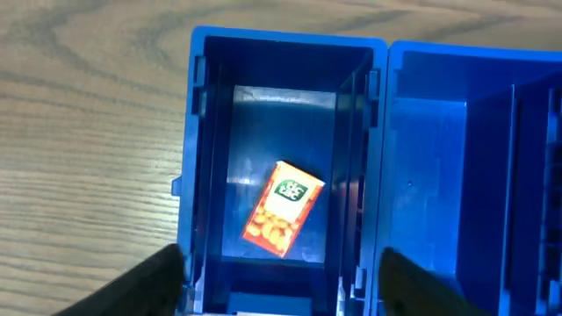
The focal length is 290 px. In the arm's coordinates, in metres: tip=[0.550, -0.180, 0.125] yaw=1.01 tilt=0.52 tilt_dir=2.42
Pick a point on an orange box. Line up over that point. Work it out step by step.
Orange box: pixel (293, 188)
Spot straight below the gripper: (271, 218)
Error right in the image: about 0.015 m
Error up in the image: about 0.020 m
Image right, in the arm's axes = (cos(yaw), sin(yaw)) = (cos(1.01), sin(1.01)) = (0.532, 0.847)
Image up, in the arm's axes = (-sin(yaw), cos(yaw)) = (-0.847, 0.532)
Move = error right * image right + error up * image up = 0.015 * (0.532, 0.847) + 0.020 * (-0.847, 0.532) = (-0.009, 0.023) m
New position = tip + move = (0.550, -0.180) + (-0.009, 0.023) = (0.541, -0.157) m
Distance to move = sqrt((-0.009)^2 + 0.023^2) = 0.025 m
Lined up already (within 0.02 m)? 0.025 >= 0.02, so no
